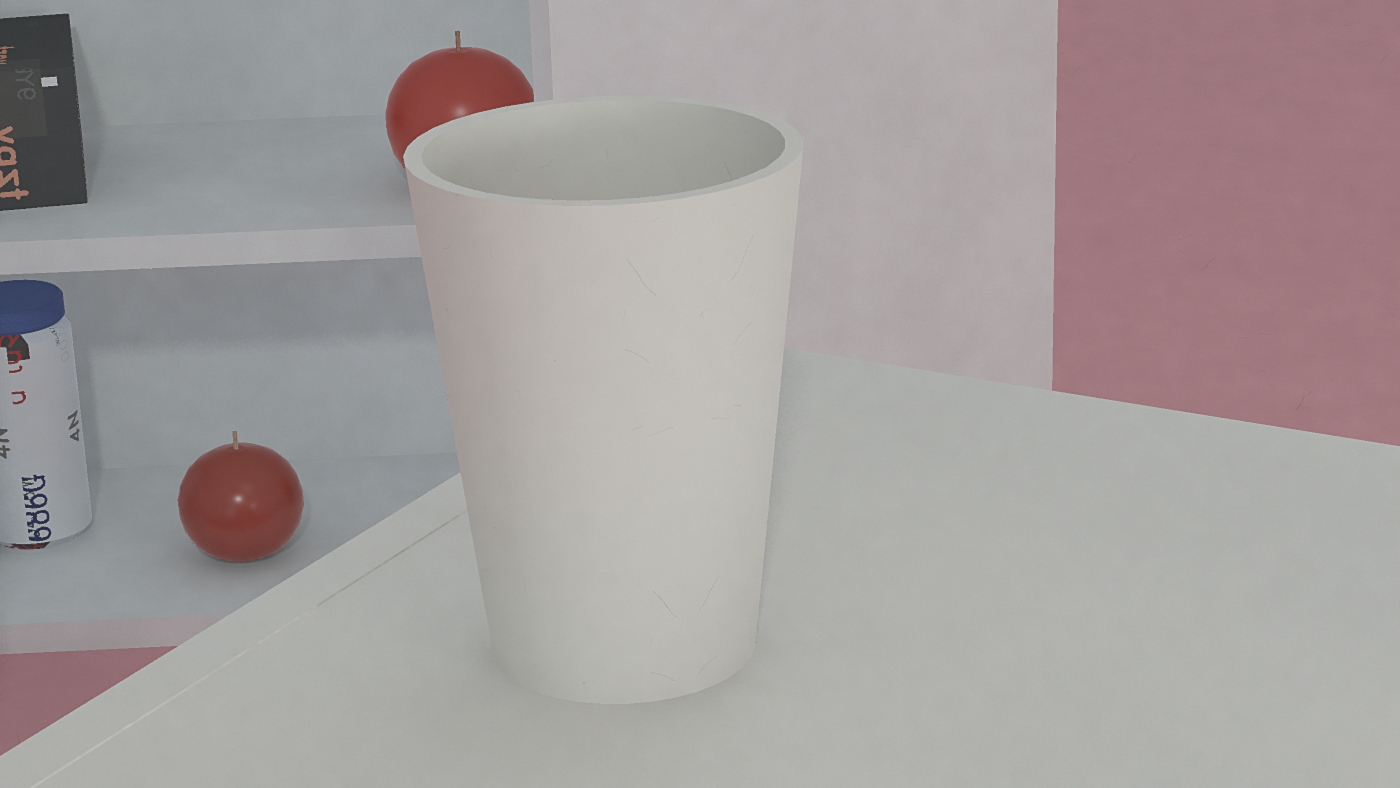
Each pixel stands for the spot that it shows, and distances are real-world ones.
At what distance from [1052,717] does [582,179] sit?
0.13 m

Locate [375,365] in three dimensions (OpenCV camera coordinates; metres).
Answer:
(-0.192, -0.017, 1.741)

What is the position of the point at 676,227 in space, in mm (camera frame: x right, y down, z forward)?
(-4, -26, 463)

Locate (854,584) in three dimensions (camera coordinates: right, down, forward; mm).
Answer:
(29, 35, 544)

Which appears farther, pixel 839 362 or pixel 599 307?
pixel 839 362

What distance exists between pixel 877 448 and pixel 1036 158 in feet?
2.89

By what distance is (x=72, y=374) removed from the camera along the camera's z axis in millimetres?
1628

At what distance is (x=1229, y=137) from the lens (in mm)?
2419

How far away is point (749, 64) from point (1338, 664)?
0.85 metres

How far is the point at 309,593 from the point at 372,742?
2.46 inches

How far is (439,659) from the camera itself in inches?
20.44

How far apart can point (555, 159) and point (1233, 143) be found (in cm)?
194.6

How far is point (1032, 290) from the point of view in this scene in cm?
149.1

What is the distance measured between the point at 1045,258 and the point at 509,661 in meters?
1.01

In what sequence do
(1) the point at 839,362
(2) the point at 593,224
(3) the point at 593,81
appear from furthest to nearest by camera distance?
1. (3) the point at 593,81
2. (1) the point at 839,362
3. (2) the point at 593,224

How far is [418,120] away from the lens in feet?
4.91

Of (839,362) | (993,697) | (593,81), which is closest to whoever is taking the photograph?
(993,697)

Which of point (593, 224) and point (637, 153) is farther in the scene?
point (637, 153)

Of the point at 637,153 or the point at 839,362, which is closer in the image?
the point at 637,153

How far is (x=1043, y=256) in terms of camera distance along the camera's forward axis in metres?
1.49

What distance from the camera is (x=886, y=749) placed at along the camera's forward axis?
18.99 inches

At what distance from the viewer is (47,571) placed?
1614 millimetres

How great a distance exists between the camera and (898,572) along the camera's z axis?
1.799ft
